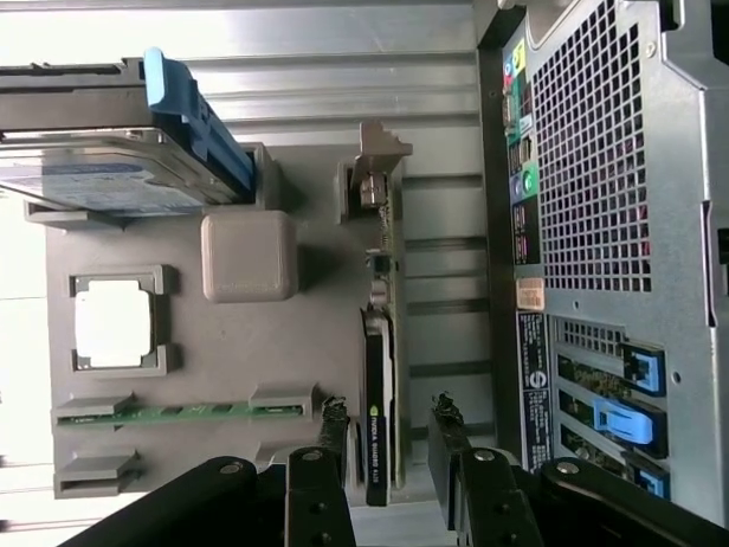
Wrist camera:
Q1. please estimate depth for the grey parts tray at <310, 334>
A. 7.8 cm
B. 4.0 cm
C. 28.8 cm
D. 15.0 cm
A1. C. 28.8 cm

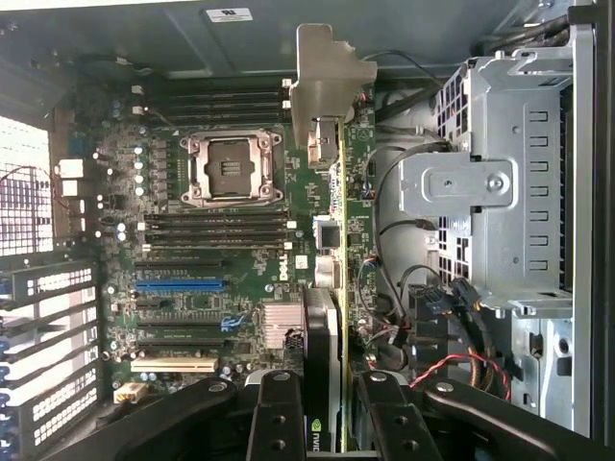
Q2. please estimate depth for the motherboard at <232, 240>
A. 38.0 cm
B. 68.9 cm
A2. A. 38.0 cm

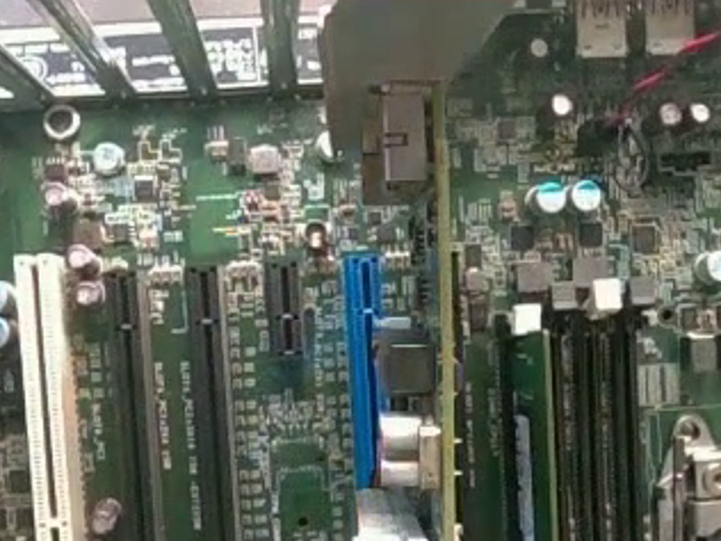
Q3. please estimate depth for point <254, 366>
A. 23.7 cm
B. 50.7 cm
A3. A. 23.7 cm

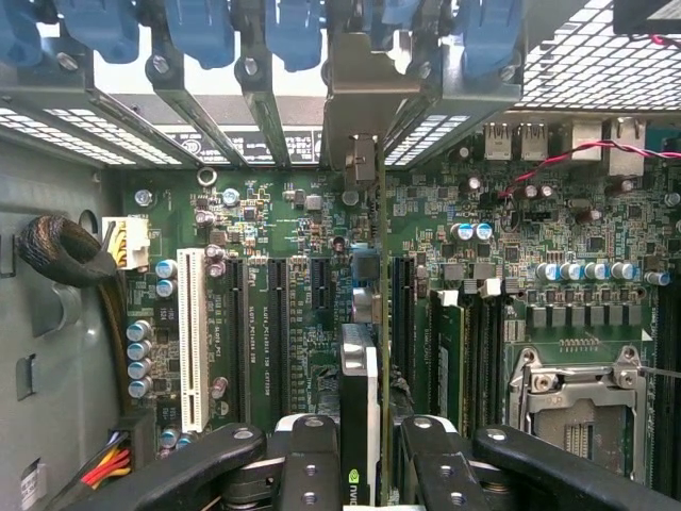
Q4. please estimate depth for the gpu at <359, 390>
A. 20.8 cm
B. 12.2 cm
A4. B. 12.2 cm

